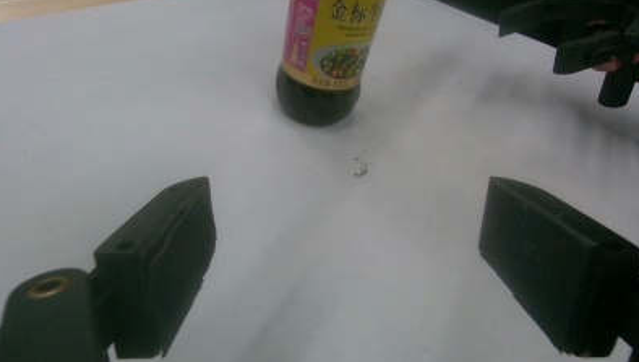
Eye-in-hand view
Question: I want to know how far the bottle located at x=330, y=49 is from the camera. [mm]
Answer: 222 mm

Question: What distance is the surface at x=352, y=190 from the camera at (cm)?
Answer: 23.2 cm

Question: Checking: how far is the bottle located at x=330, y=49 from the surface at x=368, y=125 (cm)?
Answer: 8.2 cm

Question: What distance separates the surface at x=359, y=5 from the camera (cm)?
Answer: 20.5 cm

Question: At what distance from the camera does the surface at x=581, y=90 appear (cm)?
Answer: 42.1 cm

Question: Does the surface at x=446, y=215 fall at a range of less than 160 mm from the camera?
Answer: no

